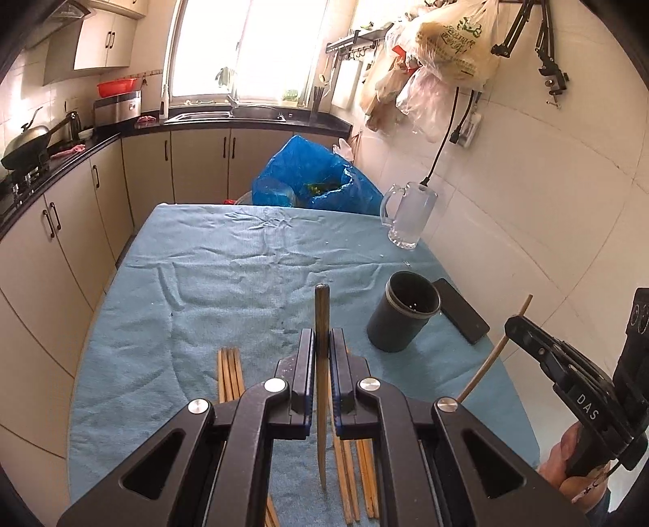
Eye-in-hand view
length the dark round utensil holder please
Tell me briefly.

Best guess, 12.5 centimetres.

The dark round utensil holder or the blue plastic bag: which one is farther away from the camera? Tell me briefly.

Looks like the blue plastic bag.

